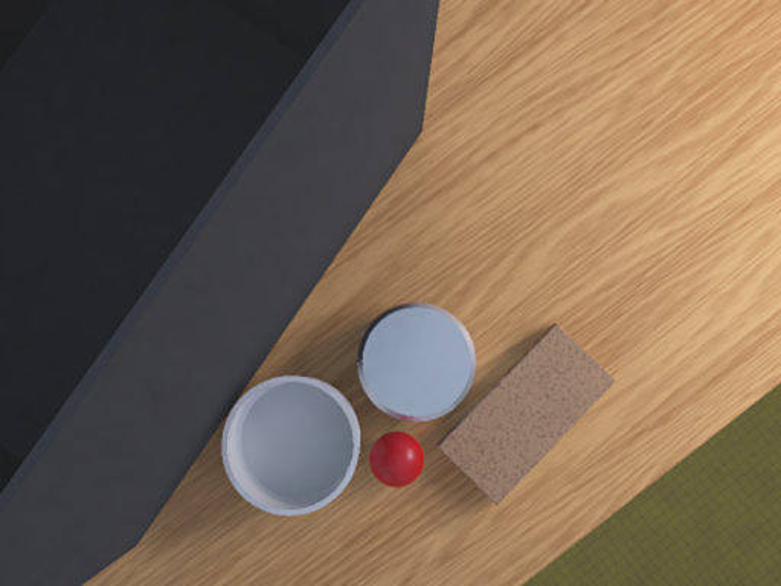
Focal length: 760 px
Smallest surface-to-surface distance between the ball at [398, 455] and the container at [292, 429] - 0.3 inches
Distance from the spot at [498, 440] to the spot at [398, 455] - 3.0 inches
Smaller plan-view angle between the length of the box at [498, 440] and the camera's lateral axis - 45 degrees
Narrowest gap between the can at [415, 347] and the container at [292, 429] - 0.6 inches
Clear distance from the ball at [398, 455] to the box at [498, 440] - 0.4 inches
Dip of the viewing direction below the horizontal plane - 85 degrees
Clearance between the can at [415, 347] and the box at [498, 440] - 0.5 inches
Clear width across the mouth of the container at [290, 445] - 3.4 inches
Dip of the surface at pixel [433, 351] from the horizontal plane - 0 degrees
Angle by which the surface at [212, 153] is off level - 0 degrees
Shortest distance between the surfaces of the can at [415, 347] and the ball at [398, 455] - 0.4 inches
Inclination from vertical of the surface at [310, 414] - 90 degrees
